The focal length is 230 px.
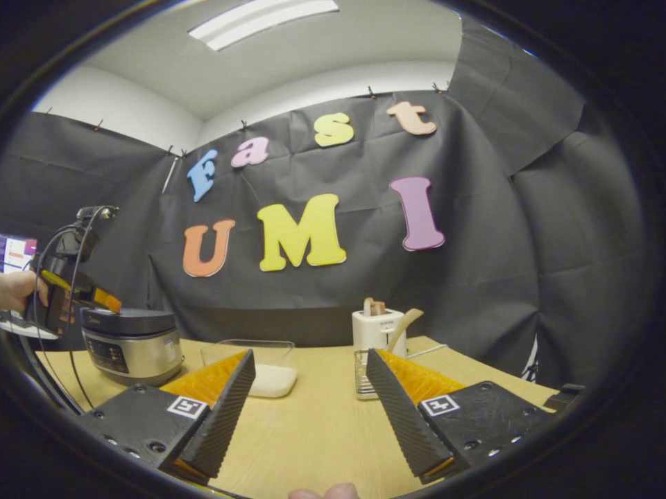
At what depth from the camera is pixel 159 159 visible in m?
1.12

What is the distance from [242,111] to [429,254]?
214.1 cm

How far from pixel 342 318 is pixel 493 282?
0.57 metres

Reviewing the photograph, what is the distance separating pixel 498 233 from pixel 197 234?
134.4 centimetres

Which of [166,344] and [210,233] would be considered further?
[210,233]

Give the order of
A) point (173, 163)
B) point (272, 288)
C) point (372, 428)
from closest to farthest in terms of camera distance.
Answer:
1. point (372, 428)
2. point (272, 288)
3. point (173, 163)

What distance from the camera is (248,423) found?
9.88 inches

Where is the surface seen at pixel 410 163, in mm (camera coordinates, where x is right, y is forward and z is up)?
(320, 836, 397)

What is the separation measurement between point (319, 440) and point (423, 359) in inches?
16.20

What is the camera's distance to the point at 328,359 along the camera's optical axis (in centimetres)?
62.6

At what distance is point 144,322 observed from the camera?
306 millimetres

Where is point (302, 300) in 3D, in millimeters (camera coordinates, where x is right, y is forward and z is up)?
(-109, 814, -211)

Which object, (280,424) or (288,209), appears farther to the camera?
(288,209)

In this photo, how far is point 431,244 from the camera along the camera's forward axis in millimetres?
750

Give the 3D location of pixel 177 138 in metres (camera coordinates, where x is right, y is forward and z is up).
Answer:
(-1.357, 1.504, 1.219)

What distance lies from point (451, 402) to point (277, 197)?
996 millimetres

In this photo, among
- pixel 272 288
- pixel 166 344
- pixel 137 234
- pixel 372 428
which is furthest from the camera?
pixel 137 234

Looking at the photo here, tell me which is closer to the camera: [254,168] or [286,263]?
[286,263]

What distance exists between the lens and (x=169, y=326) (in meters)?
0.38

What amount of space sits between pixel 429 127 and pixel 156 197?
159.3 centimetres

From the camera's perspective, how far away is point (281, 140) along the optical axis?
1.06 metres

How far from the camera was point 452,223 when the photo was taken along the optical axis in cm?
75.3

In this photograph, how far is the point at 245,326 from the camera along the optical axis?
0.83m
